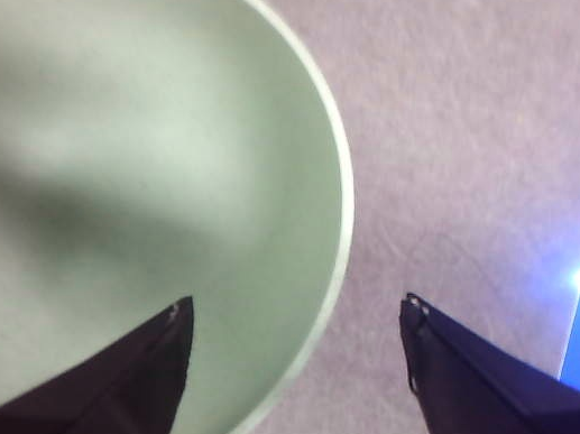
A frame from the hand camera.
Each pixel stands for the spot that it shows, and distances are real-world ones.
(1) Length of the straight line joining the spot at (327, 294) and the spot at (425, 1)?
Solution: Looks like 195 millimeters.
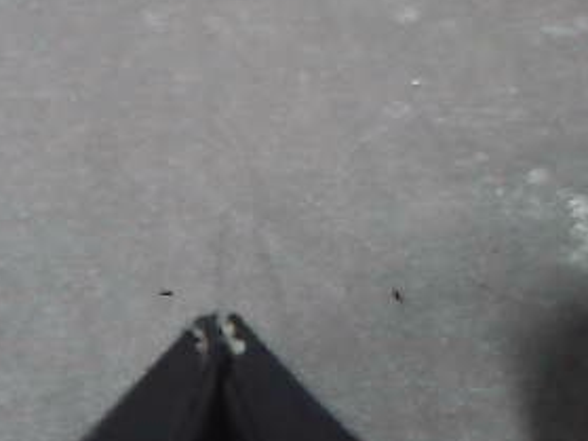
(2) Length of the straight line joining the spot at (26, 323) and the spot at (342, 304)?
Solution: Looks like 101 millimeters.
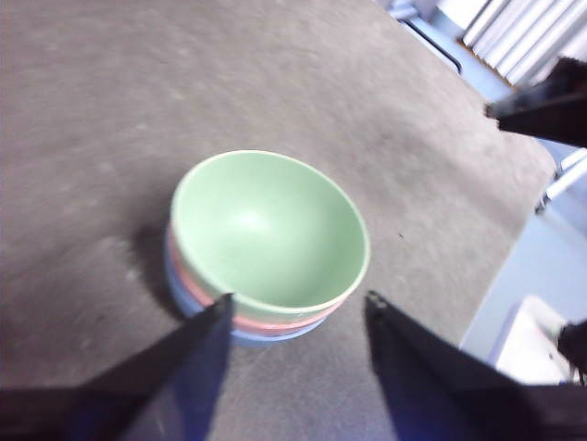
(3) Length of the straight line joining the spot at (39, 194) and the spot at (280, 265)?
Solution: Looks like 224 millimeters.
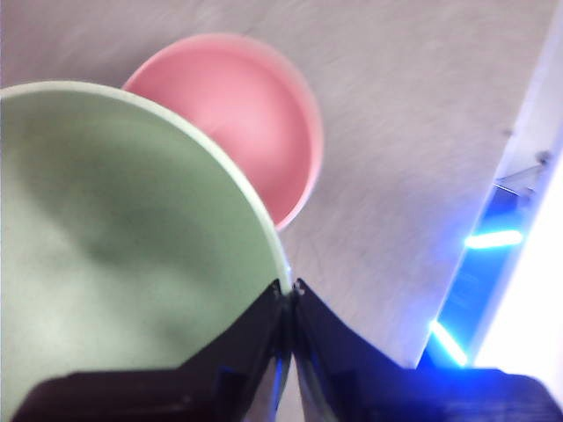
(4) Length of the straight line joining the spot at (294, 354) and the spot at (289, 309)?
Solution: Looks like 13 millimeters.
